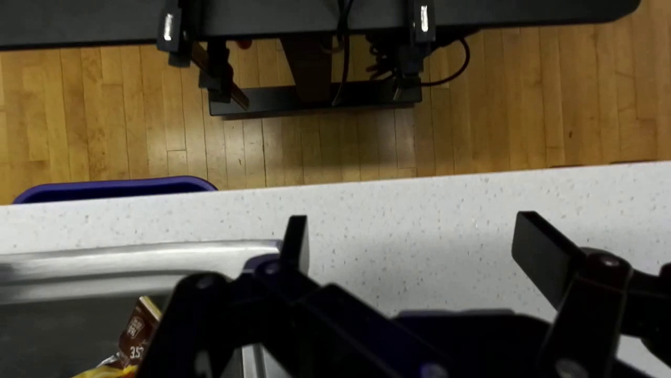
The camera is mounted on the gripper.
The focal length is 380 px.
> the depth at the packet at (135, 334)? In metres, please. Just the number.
0.407
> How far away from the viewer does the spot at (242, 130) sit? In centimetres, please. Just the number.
118.8
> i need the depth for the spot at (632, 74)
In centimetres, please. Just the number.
121.0
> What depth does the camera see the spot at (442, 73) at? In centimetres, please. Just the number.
118.1
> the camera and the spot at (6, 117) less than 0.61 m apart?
No.
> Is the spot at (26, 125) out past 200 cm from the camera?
No.
